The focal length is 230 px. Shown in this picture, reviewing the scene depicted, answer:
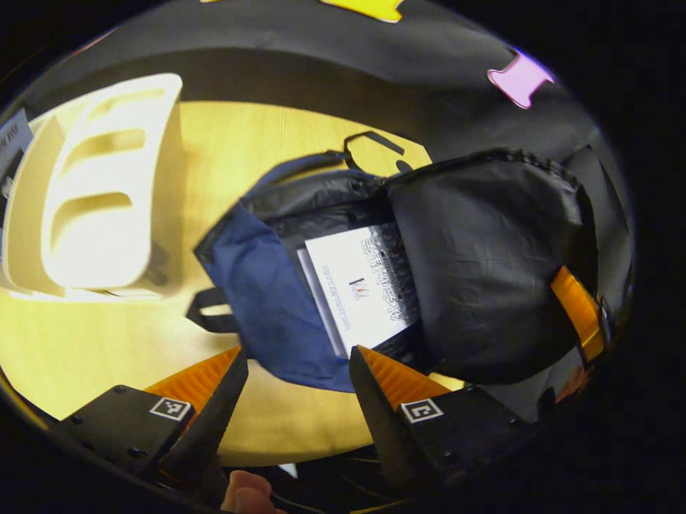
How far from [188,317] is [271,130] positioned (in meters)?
0.392

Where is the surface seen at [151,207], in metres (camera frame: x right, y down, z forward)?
(-0.132, -0.042, 0.114)

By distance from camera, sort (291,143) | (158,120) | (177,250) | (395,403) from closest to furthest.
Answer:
1. (395,403)
2. (158,120)
3. (177,250)
4. (291,143)

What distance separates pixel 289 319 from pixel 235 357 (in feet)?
0.457

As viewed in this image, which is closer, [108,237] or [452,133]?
[108,237]

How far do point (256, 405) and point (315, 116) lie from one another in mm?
621

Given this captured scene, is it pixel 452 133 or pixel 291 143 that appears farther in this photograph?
pixel 452 133

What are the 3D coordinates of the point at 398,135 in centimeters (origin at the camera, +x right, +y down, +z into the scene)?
(16.8, -37.2, 53.0)

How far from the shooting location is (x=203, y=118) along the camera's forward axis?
297 millimetres

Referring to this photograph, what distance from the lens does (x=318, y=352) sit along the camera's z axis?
25.9cm

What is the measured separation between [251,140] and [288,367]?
1.340ft

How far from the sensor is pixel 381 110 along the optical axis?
0.418 m

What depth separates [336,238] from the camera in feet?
0.922

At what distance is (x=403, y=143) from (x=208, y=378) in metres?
0.656

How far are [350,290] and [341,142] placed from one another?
357mm

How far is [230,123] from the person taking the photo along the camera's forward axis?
12.61 inches

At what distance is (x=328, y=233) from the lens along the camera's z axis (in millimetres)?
295

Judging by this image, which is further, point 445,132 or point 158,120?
point 445,132

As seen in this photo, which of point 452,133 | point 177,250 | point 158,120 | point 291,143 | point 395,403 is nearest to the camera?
point 395,403

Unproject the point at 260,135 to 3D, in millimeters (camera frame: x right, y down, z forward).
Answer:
(-140, -257, 341)

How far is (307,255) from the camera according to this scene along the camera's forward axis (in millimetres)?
275

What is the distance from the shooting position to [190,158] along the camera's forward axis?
0.267m

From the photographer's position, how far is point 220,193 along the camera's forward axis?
0.278 m
